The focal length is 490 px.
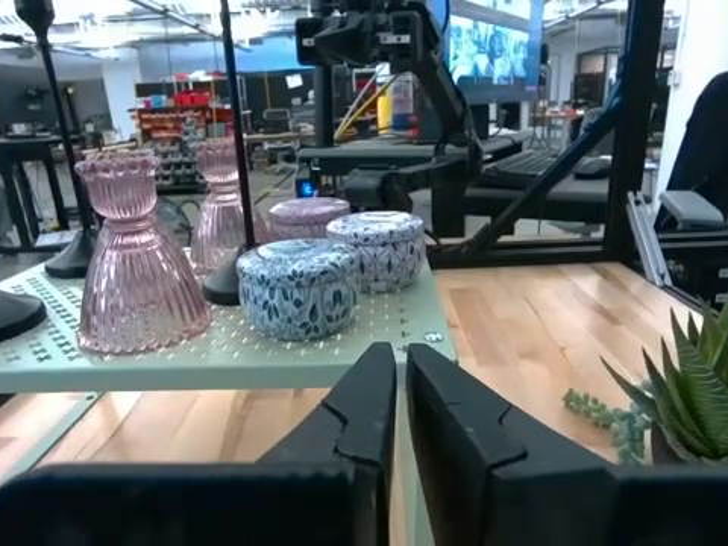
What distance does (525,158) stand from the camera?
1.030 m

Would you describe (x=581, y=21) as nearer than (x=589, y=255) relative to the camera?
No

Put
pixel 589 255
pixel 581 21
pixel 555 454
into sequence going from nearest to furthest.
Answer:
pixel 555 454, pixel 589 255, pixel 581 21

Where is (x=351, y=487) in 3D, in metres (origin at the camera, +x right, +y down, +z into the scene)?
(-0.001, 0.015, 0.035)

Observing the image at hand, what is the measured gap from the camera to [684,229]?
2.369 ft

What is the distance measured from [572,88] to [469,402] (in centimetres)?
381.3

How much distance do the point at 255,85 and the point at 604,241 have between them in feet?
10.597

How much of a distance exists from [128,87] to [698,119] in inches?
136.34

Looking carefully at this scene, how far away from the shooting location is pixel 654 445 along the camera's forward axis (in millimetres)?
312

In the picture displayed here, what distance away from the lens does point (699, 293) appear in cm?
68.3

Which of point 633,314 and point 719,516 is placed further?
point 633,314

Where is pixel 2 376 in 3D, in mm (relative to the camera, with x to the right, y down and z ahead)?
(-218, 62, 288)

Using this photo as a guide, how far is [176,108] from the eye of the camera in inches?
140.06

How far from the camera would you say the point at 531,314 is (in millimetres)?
550

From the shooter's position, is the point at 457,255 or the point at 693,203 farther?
the point at 693,203

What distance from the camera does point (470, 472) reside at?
0.215 feet

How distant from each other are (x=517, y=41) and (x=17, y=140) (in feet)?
9.886

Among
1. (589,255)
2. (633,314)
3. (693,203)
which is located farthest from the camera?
(693,203)

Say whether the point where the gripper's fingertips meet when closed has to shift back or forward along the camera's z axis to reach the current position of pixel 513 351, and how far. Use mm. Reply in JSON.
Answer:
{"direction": "forward", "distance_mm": 372}

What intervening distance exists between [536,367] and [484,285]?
190 mm

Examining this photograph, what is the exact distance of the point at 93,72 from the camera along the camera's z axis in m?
3.271

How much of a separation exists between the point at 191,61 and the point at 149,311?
3708 millimetres

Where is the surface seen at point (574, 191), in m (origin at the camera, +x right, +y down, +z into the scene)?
(0.356, -0.138, 0.837)

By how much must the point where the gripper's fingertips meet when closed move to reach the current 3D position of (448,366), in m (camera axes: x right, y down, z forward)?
(0.007, -0.003, -0.017)

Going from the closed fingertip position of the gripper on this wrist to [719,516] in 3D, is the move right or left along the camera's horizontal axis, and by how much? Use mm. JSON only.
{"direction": "right", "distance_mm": 18}

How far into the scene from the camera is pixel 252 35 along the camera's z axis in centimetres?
337.8

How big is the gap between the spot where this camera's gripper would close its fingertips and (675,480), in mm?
76
